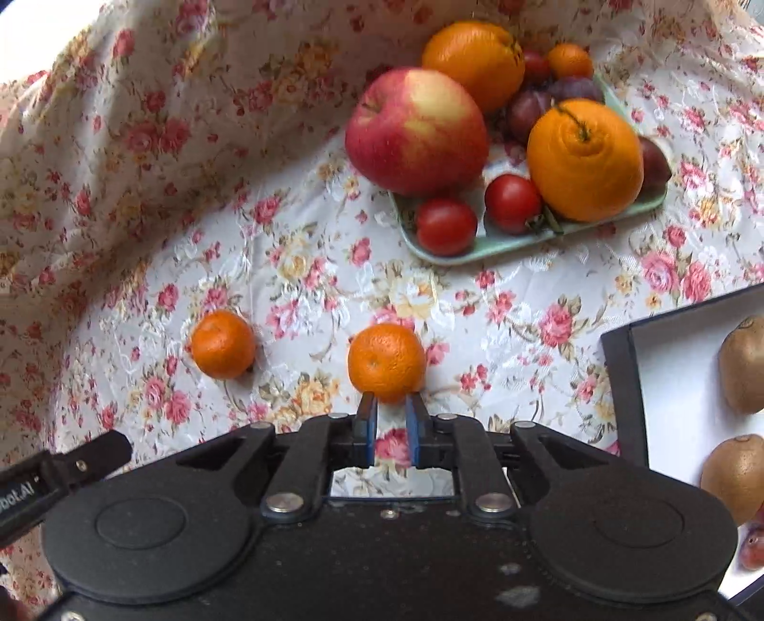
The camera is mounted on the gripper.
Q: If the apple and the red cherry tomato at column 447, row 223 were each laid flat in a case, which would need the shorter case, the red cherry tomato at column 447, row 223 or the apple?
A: the red cherry tomato
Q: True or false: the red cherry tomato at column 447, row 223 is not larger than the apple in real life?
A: true
